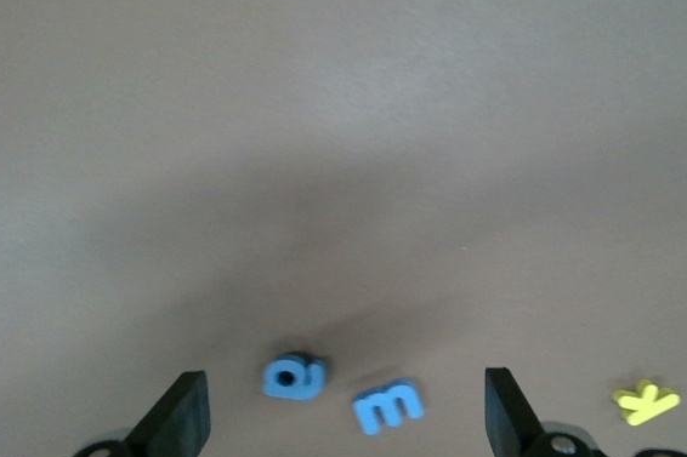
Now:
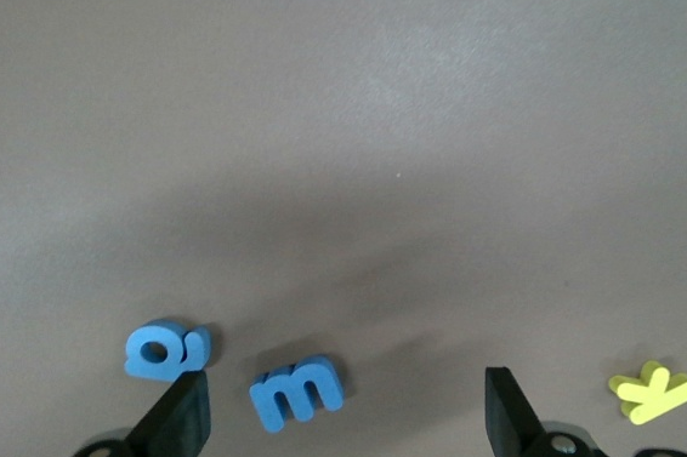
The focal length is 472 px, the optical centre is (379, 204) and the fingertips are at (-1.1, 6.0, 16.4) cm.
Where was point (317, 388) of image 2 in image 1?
[404, 402]
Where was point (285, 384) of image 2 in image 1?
[381, 400]
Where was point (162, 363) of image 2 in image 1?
[290, 386]
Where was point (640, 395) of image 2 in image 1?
[635, 404]
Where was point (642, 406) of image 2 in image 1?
[637, 412]
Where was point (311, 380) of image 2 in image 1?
[399, 396]
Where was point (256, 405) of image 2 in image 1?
[358, 415]
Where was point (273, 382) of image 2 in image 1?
[372, 398]
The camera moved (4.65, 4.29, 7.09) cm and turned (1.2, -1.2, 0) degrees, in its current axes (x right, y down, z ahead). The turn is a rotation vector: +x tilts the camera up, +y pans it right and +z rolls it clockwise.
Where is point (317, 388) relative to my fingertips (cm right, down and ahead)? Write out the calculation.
In image 1: (404, 402)
Lens distortion: small
Corrected for the turn = (404, 402) rotated by (-1.2, 1.2, 0) degrees = (414, 414)
Disparity in x = 414 - 317 = 97 px
Pixels from centre = 414 - 379 = 35 px
Depth = (focal length × move right - pixels from centre × move ahead) / disparity = (472 × 4.65 - 35 × 7.09) / 97 = (2194.8 - 248.15) / 97 = 1946.65 / 97 = 20.1 cm
Right of the camera = (x - centre x) × depth / focal length = (317 - 379) × 20.1 / 472 = -2.6 cm
Down from the camera = (y - centre y) × depth / focal length = (388 - 204) × 20.1 / 472 = 7.8 cm
Offset = (right, down, depth) - fingertips = (-2.6, 7.8, 20.1) - (-1.1, 6.0, 16.4) = (-1.5, 1.8, 3.7) cm
Between the fingers? no
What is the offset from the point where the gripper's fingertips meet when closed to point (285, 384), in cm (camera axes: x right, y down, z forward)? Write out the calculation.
In image 1: (381, 400)
Lens distortion: small
Corrected for the turn = (381, 400) rotated by (-1.2, 1.2, 0) degrees = (391, 412)
Disparity in x = 391 - 285 = 106 px
Pixels from centre = 391 - 379 = 12 px
Depth = (focal length × move right - pixels from centre × move ahead) / disparity = (472 × 4.65 - 12 × 7.09) / 106 = (2194.8 - 85.08) / 106 = 2109.72 / 106 = 19.9 cm
Right of the camera = (x - centre x) × depth / focal length = (285 - 379) × 19.9 / 472 = -4.0 cm
Down from the camera = (y - centre y) × depth / focal length = (384 - 204) × 19.9 / 472 = 7.6 cm
Offset = (right, down, depth) - fingertips = (-4.0, 7.6, 19.9) - (-1.1, 6.0, 16.4) = (-2.9, 1.6, 3.5) cm
Between the fingers? no
